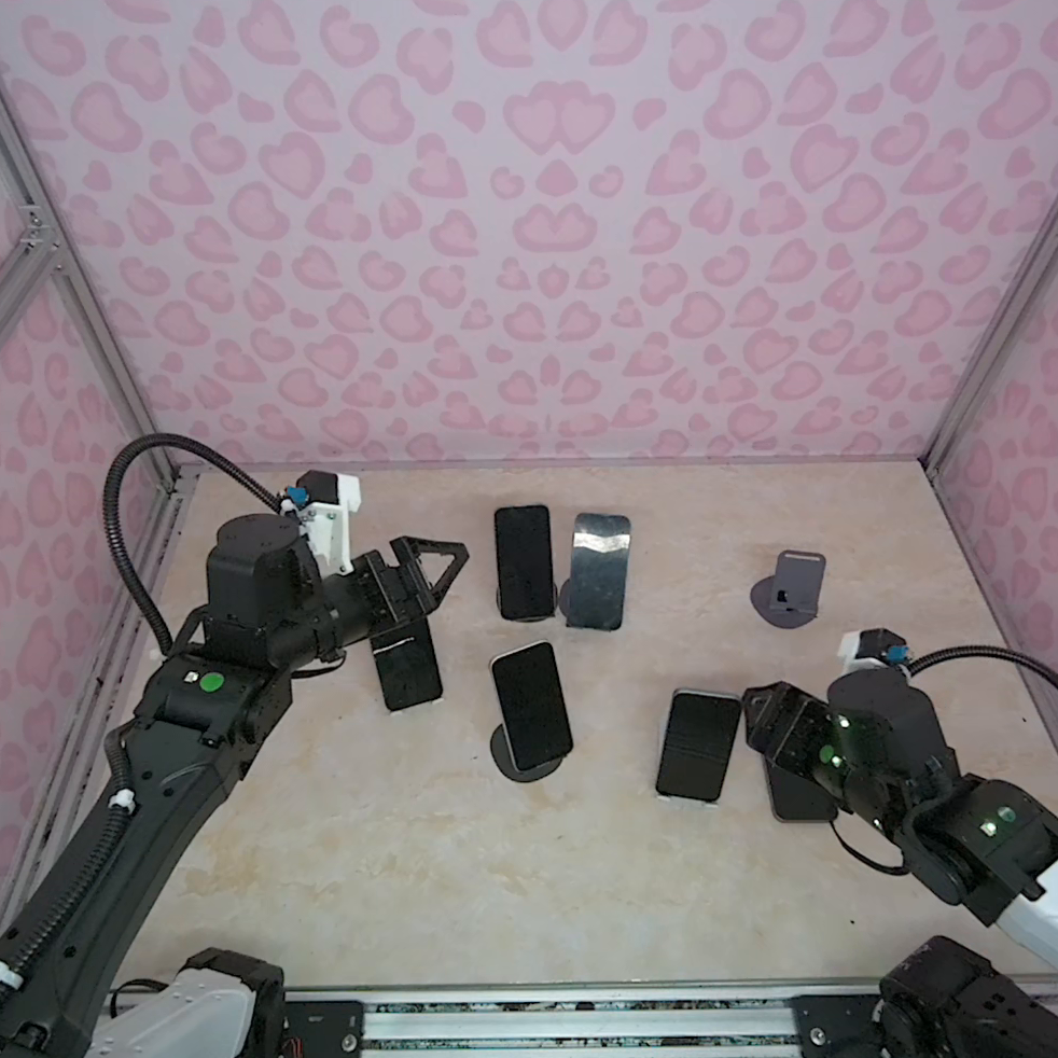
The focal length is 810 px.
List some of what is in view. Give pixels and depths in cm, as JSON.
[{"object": "black phone on round stand", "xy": [528, 682], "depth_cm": 83.7}, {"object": "grey round phone stand", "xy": [790, 598], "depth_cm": 102.7}, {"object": "black phone", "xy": [524, 538], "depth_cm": 99.5}]
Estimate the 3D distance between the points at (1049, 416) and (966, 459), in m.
0.177
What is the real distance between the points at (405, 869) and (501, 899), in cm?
10.6
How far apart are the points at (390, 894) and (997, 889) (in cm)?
56.0
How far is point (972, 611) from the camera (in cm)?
107.3
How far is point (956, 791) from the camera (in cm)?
58.6
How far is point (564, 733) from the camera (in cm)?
87.9
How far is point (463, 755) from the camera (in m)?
0.935
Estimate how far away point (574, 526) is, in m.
1.015
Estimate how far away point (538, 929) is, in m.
0.818
